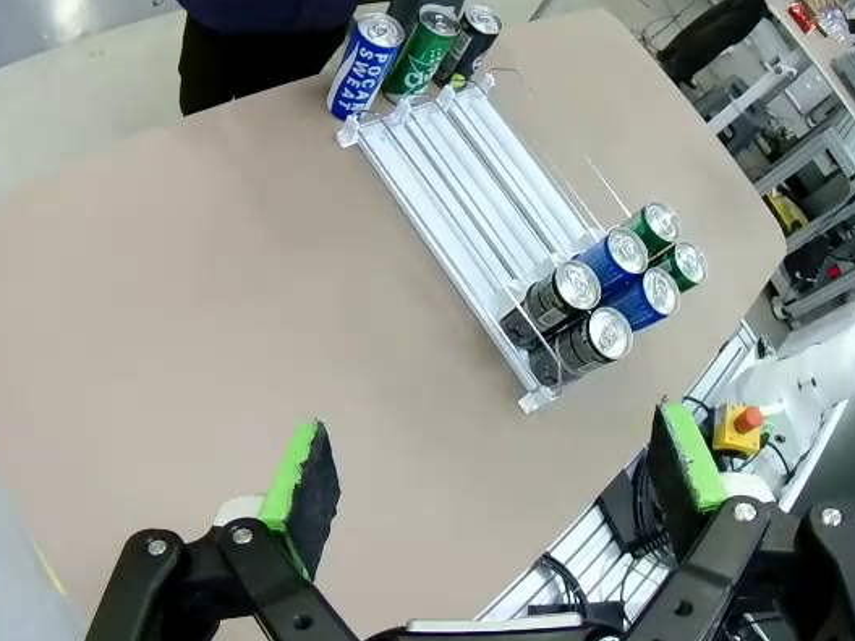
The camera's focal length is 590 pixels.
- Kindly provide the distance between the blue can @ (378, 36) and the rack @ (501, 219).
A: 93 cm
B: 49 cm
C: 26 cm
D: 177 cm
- C: 26 cm
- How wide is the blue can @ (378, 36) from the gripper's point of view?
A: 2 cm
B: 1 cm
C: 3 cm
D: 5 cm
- D: 5 cm
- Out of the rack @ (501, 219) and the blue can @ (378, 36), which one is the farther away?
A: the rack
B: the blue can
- A: the rack
